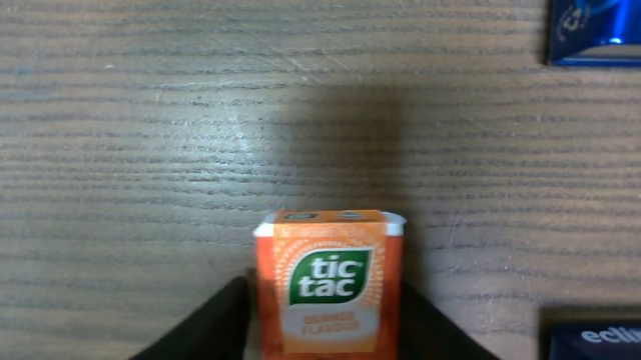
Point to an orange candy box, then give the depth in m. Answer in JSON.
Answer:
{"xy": [331, 275], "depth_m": 0.077}

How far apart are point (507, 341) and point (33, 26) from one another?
0.542ft

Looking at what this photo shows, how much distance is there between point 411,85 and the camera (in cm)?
9.1

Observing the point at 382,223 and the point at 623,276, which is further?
the point at 623,276

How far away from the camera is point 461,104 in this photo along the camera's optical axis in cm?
9.1

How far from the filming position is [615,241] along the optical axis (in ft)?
0.315

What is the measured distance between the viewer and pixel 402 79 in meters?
0.091

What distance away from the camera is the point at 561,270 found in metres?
0.097

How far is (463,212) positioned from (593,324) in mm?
51

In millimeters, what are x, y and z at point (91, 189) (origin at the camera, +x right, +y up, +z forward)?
(-64, -2, 93)

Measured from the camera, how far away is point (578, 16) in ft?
0.267

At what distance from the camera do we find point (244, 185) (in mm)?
93

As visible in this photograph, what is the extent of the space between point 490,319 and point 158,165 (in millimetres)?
109

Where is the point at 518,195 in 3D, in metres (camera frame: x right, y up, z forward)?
(0.060, -0.004, 0.094)

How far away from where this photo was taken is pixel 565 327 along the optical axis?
0.095 metres

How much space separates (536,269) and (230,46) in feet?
0.363
